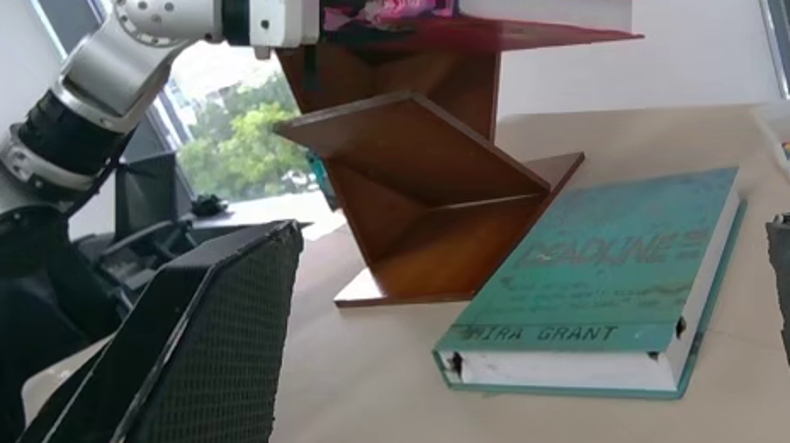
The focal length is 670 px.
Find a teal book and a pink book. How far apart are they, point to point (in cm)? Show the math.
Teal book: at (597, 308), depth ≈ 41.7 cm
Pink book: at (454, 7), depth ≈ 40.5 cm
Difference in the image plane ≈ 20.4 cm
Depth difference = 41.7 - 40.5 = 1.2 cm
Straight-line distance = √(difference in the image plane² + depth difference²) = √(20.4² + 1.2²) = 20.4 cm
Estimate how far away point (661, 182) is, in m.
0.562
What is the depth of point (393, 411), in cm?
45.3
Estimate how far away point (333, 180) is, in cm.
67.0
